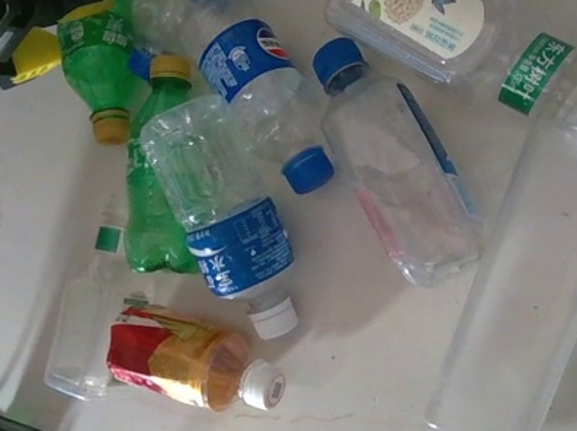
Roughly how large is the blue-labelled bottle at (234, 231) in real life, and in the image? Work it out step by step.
True size ≈ 16.1 cm
Endpoints: (177, 108), (283, 334)
Size in pixels = √((283 − 177)² + (334 − 108)²) = 250 px
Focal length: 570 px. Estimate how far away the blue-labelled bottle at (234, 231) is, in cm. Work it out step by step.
Depth = focal length × true size / size in pixels = 570 × 16.1 / 250 = 36.7 cm
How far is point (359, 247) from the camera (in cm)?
38.5
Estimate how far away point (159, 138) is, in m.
0.351
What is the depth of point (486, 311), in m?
0.292
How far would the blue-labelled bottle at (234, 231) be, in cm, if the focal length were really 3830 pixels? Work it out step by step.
Depth = focal length × true size / size in pixels = 3830 × 16.1 / 250 = 246.7 cm
